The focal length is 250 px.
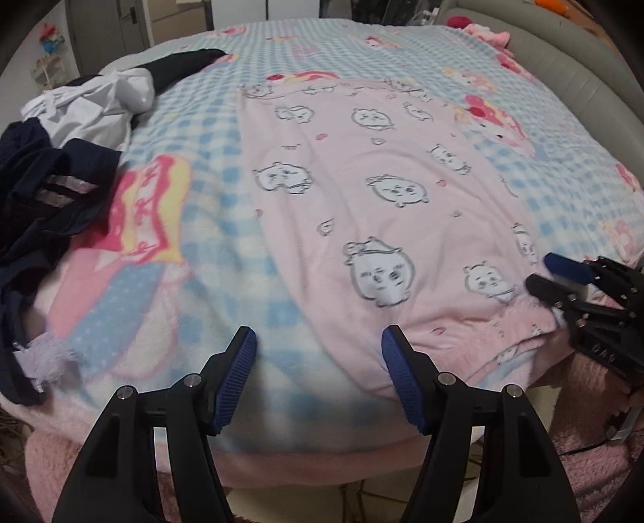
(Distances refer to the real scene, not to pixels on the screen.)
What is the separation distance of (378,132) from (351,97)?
0.245 feet

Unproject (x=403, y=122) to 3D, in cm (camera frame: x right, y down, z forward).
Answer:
(9.3, -15.2, 21.9)

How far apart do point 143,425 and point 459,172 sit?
0.879 ft

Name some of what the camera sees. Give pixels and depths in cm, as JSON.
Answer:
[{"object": "checked blanket", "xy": [209, 200], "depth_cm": 15.2}]

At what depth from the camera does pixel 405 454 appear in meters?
0.097

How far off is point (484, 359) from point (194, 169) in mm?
235

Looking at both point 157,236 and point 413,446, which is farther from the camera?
point 157,236

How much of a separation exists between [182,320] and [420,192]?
0.175 m

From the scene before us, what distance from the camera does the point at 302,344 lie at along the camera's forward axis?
11.5cm

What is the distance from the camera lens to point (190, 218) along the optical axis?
0.459 feet

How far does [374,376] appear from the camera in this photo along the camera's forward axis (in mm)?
106

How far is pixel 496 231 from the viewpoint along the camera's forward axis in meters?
0.156

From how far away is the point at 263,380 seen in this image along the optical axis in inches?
4.16

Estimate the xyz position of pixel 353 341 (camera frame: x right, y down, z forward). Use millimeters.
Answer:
(18, 35, 113)

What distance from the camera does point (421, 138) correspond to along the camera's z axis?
0.207 metres

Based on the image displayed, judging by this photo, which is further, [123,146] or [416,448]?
[123,146]

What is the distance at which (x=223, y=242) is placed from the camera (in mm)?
138

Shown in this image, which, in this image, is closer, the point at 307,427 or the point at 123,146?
the point at 307,427
